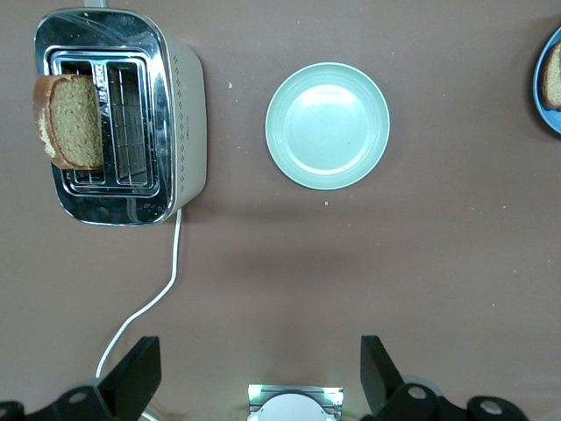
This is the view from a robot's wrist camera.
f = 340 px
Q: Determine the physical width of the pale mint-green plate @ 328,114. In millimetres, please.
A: 198 millimetres
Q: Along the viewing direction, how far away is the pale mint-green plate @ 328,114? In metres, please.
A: 0.555 metres
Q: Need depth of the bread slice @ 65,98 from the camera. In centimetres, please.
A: 36.4 centimetres
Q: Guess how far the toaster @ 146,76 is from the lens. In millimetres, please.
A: 380 millimetres
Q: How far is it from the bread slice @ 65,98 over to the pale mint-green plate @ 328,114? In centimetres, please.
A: 36.5 centimetres
